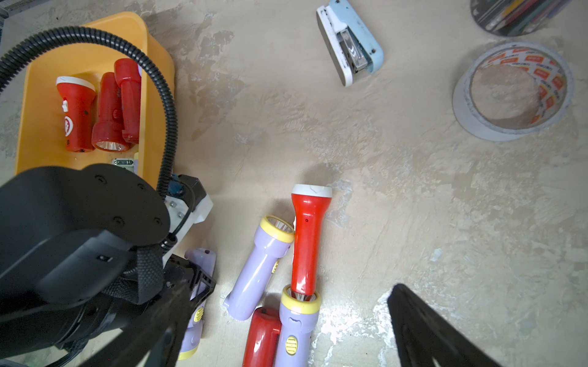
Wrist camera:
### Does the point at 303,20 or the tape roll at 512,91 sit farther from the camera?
The point at 303,20

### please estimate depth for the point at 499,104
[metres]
0.232 metres

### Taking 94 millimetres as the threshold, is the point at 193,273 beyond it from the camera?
Yep

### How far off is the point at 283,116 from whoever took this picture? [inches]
11.6 inches

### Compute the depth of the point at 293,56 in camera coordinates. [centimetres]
30.1 centimetres

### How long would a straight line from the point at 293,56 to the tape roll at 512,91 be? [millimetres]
266 millimetres

